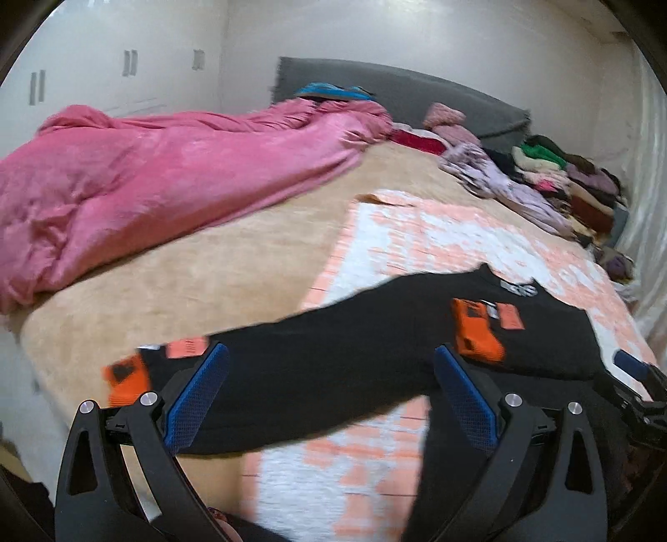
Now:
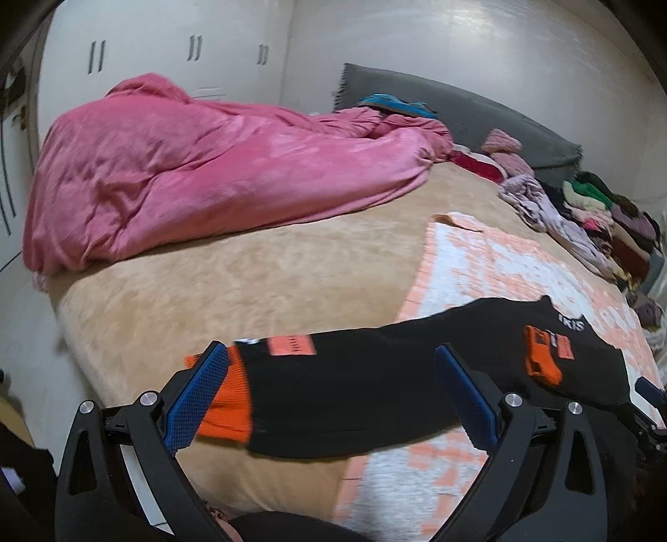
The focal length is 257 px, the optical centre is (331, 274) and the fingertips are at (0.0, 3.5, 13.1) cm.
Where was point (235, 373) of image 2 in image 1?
[139, 378]
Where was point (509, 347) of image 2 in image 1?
[433, 326]
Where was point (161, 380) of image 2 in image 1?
[92, 392]
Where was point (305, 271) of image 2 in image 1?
[213, 274]
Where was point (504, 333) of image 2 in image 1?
[426, 311]
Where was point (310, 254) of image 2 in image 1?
[220, 256]
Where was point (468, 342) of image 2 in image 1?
[377, 326]
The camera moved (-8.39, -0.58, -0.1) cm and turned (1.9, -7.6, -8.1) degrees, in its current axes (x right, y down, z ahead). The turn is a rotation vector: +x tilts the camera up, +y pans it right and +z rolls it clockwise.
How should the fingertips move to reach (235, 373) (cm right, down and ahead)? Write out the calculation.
Match in image 1: (139, 378)
Lens distortion: too large to triangulate
Depth ≈ 19.4 cm
Right of the camera ≈ -8.1 cm
Down from the camera ≈ 8.3 cm
Offset = (right, down, depth) - fingertips = (-8.1, 8.3, 19.4) - (0.0, 3.5, 13.1) = (-8.1, 4.8, 6.3) cm
Would closing now pinch that exact spot? no
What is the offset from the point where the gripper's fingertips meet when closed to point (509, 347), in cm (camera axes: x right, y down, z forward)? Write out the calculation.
Match in image 1: (433, 326)
Lens distortion: too large to triangulate
Depth ≈ 25.3 cm
Right of the camera ≈ 22.1 cm
Down from the camera ≈ 9.1 cm
Offset = (right, down, depth) - fingertips = (22.1, 9.1, 25.3) - (0.0, 3.5, 13.1) = (22.1, 5.6, 12.2) cm
Would closing now pinch that exact spot? no
